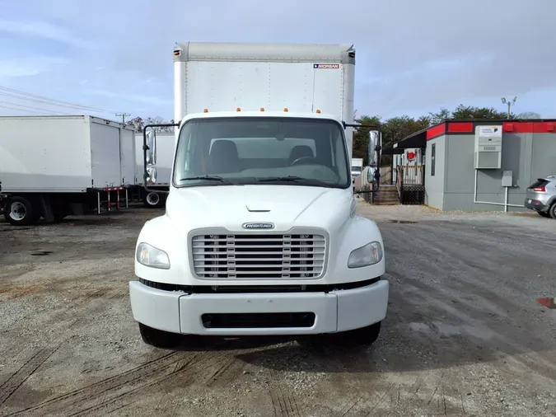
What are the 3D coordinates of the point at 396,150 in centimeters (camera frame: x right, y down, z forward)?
(721, -353, 2856)

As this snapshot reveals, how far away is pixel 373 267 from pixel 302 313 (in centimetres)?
71

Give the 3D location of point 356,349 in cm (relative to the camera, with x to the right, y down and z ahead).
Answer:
(75, 136, 452)

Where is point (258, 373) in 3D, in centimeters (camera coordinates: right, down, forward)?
(-17, 142, 404)

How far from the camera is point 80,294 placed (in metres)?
6.55

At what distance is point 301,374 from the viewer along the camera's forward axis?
4004 millimetres

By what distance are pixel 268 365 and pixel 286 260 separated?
108 cm

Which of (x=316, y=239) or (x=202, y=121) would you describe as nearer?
(x=316, y=239)

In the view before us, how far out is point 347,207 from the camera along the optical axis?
4.36m

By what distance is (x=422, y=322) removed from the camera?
5.32 meters

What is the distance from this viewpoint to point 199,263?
377 centimetres

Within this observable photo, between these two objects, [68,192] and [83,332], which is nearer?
[83,332]

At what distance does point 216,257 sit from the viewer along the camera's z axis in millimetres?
3771

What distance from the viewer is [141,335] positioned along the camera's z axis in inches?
178

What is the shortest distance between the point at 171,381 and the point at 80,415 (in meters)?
0.75

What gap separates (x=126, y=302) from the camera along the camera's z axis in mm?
6133

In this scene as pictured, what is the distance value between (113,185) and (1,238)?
4356mm

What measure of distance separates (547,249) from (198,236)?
29.9ft

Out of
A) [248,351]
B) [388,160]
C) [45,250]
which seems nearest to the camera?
[248,351]

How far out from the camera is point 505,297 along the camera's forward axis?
253 inches

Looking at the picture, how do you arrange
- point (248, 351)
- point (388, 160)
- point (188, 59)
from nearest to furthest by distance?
1. point (248, 351)
2. point (188, 59)
3. point (388, 160)

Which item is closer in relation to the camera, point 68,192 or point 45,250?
point 45,250

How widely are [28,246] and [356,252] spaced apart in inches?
378
